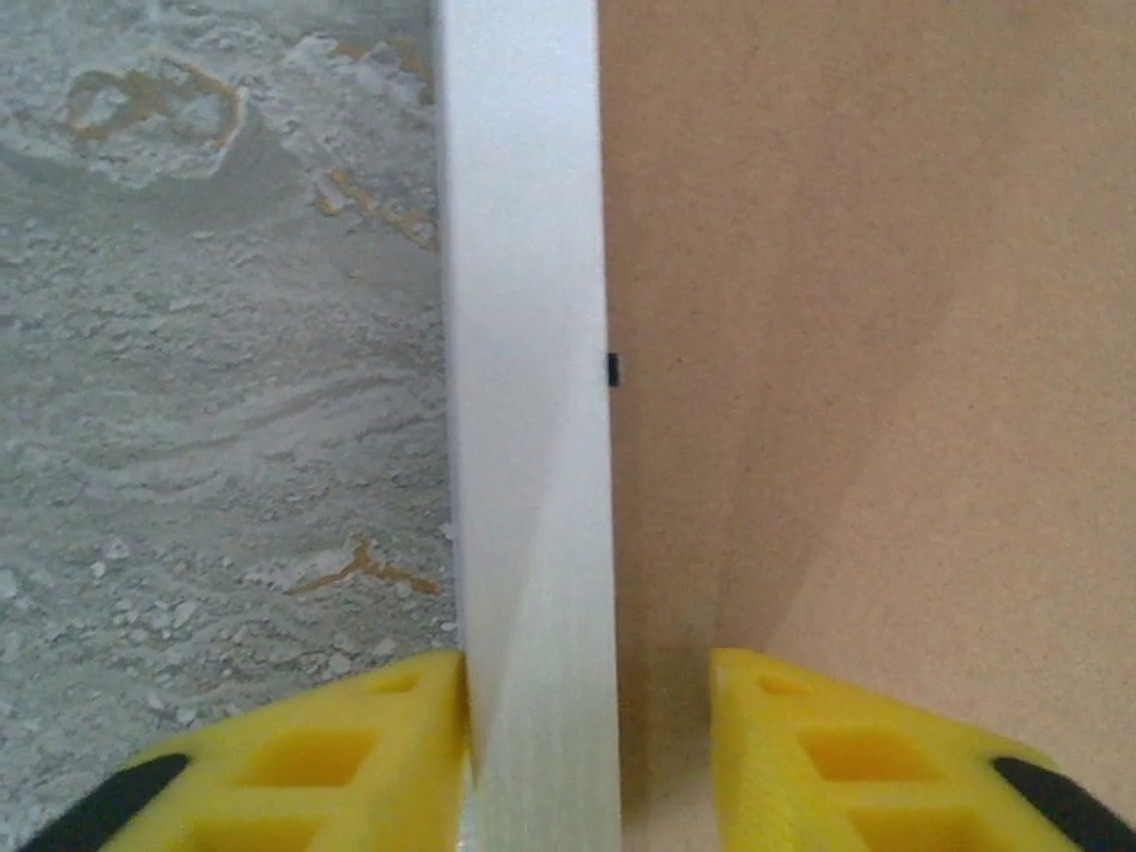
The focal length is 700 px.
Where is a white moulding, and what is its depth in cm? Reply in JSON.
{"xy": [519, 61], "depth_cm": 7.6}
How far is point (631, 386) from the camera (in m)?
0.11
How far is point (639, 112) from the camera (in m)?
0.10
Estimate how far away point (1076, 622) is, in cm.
13.1
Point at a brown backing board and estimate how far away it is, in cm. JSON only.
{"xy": [874, 196], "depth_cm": 11.7}
